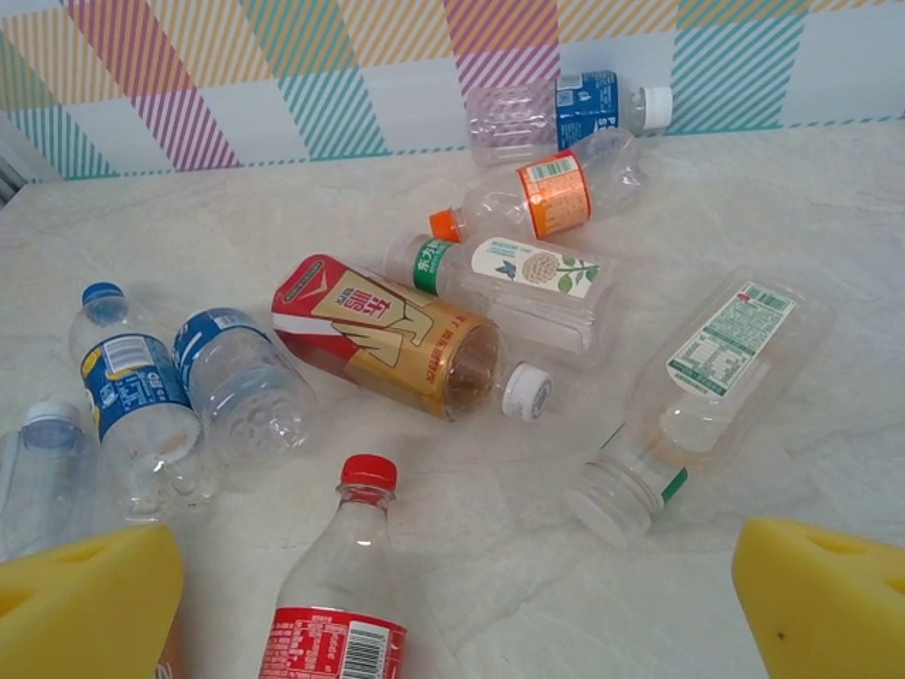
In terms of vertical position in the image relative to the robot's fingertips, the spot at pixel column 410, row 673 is further down.
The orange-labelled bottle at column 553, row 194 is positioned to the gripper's right.
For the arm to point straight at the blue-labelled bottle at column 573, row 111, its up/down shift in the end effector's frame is 4 centimetres up.
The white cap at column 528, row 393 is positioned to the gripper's right.
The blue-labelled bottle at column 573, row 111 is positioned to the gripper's right.
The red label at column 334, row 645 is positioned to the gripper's left.
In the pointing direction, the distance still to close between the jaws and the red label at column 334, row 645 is 8 centimetres.
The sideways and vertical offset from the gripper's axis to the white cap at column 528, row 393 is 4 centimetres right and 8 centimetres down.
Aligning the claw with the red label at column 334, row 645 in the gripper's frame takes 5 centimetres left and 14 centimetres down.
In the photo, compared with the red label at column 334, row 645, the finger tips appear higher.
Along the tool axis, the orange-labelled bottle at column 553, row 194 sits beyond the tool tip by 32 centimetres.
